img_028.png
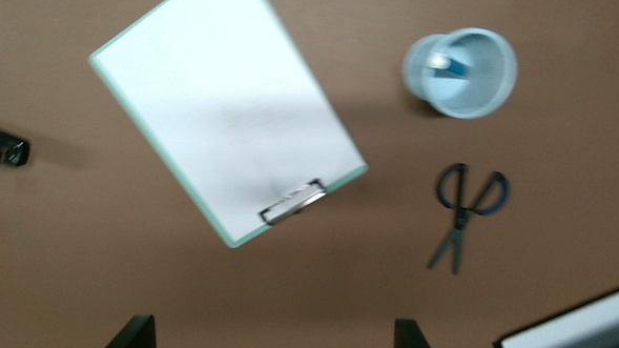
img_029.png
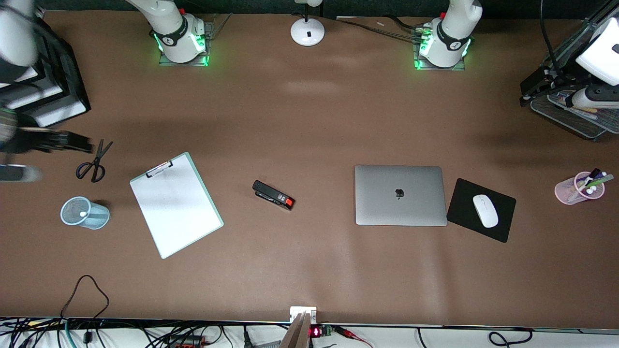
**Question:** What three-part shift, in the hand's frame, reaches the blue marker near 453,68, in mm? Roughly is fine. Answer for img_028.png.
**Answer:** Right by 185 millimeters, up by 152 millimeters, forward by 323 millimeters

